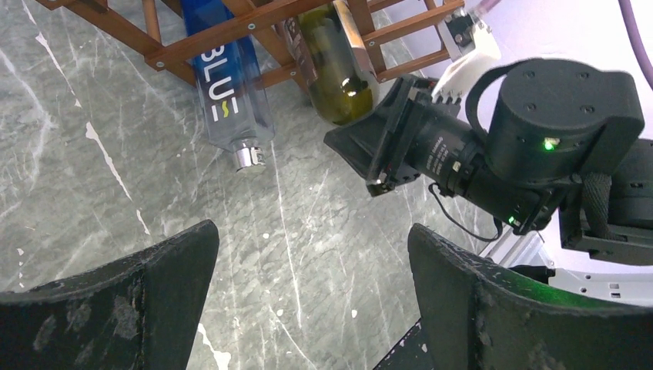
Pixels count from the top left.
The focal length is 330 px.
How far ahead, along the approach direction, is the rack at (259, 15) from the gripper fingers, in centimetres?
24.3 centimetres
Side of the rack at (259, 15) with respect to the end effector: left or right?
Left
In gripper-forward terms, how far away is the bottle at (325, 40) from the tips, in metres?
0.253 metres
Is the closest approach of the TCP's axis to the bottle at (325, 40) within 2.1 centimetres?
No
